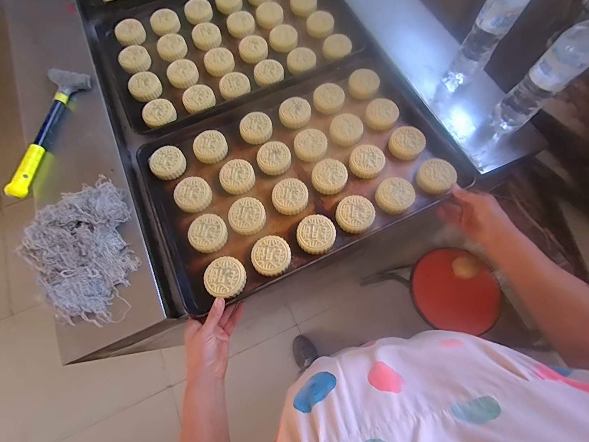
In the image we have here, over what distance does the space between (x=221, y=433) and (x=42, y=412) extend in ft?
4.889

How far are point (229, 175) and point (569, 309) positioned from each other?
569mm

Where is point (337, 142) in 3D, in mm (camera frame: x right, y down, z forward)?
(93, -172, 625)

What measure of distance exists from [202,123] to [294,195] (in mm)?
283

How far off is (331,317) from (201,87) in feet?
3.787

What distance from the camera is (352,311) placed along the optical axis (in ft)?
4.762

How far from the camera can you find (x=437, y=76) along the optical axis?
65.4 cm

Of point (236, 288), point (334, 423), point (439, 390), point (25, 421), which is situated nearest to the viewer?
point (334, 423)

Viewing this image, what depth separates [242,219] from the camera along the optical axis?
21.38 inches

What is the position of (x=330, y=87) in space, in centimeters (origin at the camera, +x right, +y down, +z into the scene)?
(8.3, -30.9, 66.2)

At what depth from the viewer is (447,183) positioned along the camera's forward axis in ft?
1.824

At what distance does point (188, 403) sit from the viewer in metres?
0.396

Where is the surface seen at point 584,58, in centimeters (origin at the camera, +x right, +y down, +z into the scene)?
(44.3, -24.9, 43.8)

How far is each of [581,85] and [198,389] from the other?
0.909 meters

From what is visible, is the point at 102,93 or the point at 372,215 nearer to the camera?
the point at 372,215

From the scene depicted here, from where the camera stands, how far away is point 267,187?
0.599 metres

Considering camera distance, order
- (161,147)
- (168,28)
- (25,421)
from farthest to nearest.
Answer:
(25,421)
(168,28)
(161,147)

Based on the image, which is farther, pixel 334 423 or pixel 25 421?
pixel 25 421

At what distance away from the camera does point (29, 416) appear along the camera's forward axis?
125.9 cm

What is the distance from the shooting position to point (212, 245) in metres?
0.529

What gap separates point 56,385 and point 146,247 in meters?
1.399

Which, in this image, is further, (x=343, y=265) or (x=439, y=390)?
(x=343, y=265)

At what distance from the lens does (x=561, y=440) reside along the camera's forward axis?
185mm
